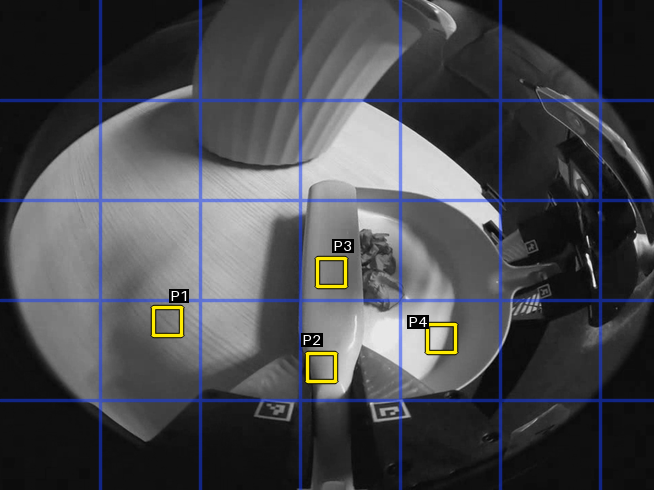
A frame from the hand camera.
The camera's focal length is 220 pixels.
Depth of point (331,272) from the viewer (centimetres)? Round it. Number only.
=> 11
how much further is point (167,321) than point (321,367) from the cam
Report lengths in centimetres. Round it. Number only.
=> 3
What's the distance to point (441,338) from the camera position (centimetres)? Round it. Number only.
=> 16
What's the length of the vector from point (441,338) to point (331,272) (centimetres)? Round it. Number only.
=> 14
